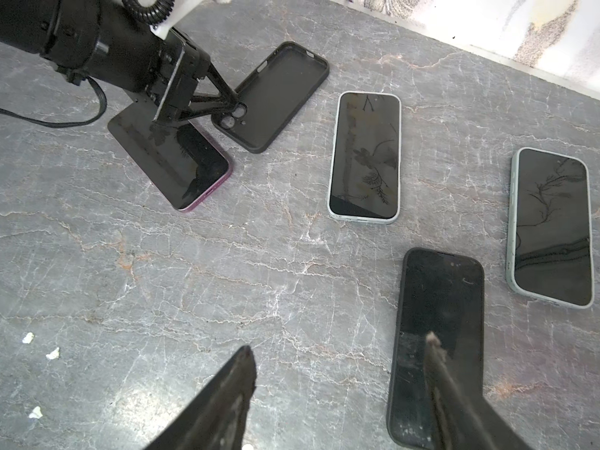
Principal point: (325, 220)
Could you estimate the x, y, z coordinates of the dark phone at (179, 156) relative to the camera? I'd like them in m, and the axes are x right, y up, z backward.
=> -0.173, 0.060, -0.277
